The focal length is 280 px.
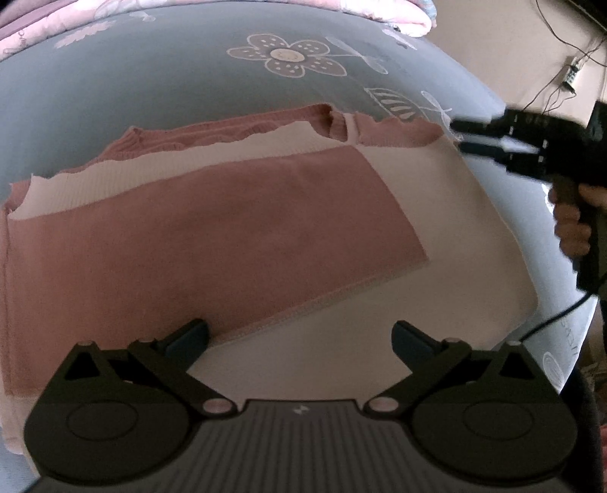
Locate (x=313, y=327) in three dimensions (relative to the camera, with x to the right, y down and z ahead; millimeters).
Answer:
(6, 37, 151)

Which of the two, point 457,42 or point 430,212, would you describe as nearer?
point 430,212

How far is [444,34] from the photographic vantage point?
1021 mm

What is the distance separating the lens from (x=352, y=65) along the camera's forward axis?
0.364 meters

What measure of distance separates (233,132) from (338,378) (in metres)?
0.196

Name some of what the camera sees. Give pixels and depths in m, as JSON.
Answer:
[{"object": "blue bedsheet", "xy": [151, 83], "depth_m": 0.244}]

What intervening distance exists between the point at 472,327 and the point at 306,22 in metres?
0.613

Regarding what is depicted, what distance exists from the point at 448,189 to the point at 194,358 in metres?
0.249

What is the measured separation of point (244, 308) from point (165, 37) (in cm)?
45.2

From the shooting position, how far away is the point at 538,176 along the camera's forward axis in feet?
0.671

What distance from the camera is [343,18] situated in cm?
52.7

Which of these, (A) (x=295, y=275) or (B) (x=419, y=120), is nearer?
(A) (x=295, y=275)

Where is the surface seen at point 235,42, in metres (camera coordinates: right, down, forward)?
(-0.100, -0.327, 0.329)

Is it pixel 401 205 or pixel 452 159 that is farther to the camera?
pixel 452 159

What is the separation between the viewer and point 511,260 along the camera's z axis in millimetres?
218

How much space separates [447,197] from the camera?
0.231m

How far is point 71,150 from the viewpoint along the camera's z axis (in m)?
0.182

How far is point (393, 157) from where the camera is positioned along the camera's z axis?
0.235 m
